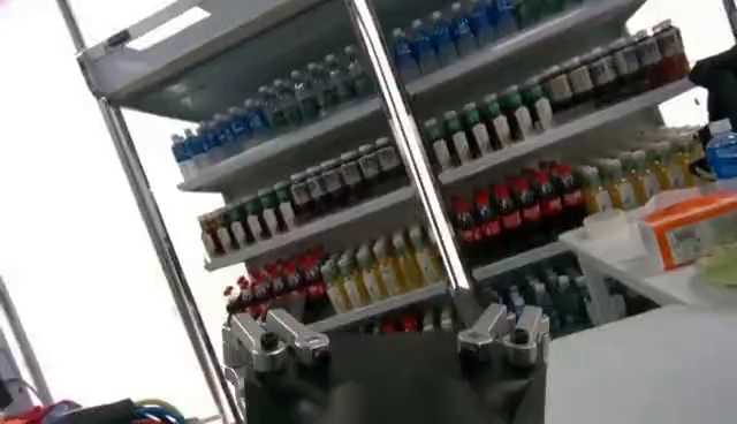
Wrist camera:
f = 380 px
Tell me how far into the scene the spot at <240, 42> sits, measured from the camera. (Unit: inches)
53.8 in

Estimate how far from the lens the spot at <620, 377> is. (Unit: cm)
45.9 cm

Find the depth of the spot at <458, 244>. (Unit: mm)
1249 mm

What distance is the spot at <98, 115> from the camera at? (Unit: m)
2.254 m

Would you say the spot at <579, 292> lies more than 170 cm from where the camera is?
no

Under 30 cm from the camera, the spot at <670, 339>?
no

